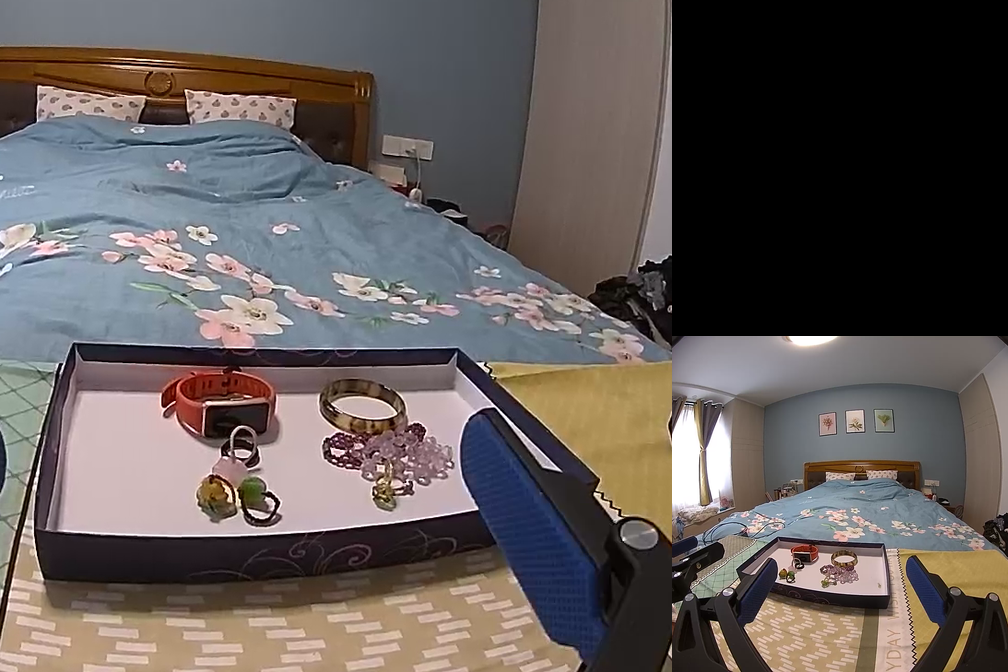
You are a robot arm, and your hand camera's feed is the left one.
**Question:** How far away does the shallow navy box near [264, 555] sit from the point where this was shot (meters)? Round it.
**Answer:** 0.24 meters

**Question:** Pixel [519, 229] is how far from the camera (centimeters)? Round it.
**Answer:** 274 centimeters

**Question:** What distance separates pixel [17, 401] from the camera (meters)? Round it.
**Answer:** 0.33 meters

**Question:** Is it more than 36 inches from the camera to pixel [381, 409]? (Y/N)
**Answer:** N

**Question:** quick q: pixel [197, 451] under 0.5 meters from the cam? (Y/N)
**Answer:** Y

